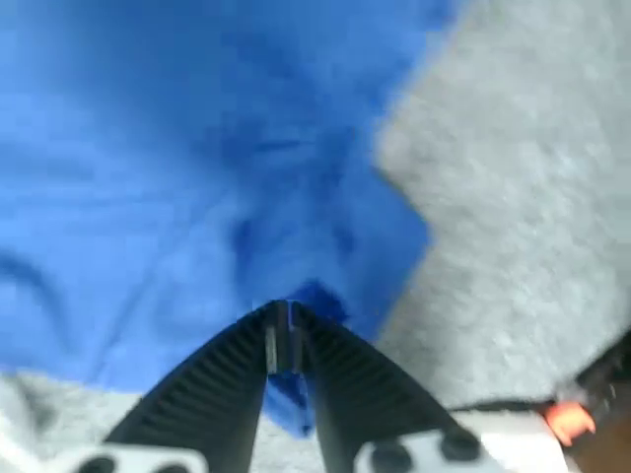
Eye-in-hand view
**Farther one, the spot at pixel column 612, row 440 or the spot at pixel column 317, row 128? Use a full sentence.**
From the camera's viewpoint, the farther of the spot at pixel column 612, row 440 and the spot at pixel column 317, row 128 is the spot at pixel column 612, row 440.

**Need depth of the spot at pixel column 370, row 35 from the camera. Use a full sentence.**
The spot at pixel column 370, row 35 has a depth from the camera of 13.9 centimeters.

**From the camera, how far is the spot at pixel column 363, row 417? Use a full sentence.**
From where the picture was taken, the spot at pixel column 363, row 417 is about 8.7 centimeters away.

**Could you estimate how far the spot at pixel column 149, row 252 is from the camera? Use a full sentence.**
The camera's distance to the spot at pixel column 149, row 252 comes out to 16.9 centimeters.

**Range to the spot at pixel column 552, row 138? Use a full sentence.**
Relative to the camera, the spot at pixel column 552, row 138 sits at a depth of 15.9 centimeters.

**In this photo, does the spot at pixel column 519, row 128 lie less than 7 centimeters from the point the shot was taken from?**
No.

